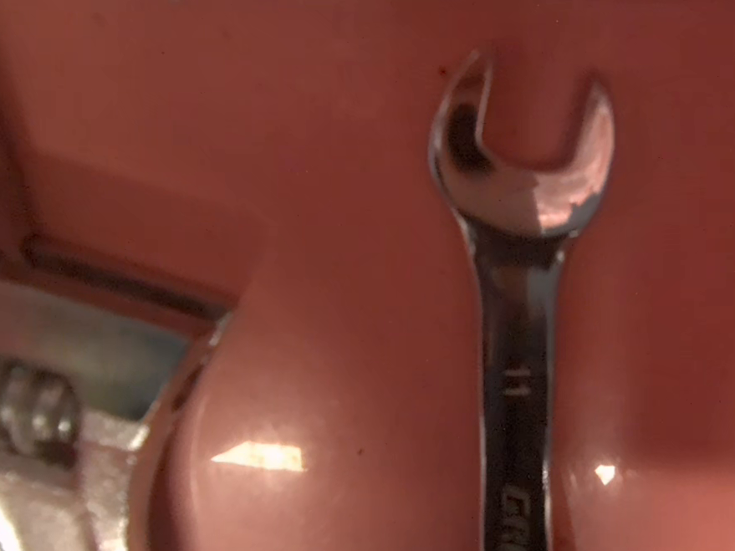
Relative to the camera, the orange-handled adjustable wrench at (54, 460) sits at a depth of 7.3 centimetres.
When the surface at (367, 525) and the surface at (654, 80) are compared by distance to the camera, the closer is the surface at (654, 80).
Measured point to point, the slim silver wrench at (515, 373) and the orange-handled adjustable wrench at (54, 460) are 5.5 centimetres apart.
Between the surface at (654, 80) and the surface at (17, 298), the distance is 7.4 centimetres.
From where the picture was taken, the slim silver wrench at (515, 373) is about 7.1 centimetres away.
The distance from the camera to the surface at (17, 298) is 7.0 centimetres.
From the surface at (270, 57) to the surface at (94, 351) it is 3.6 centimetres.
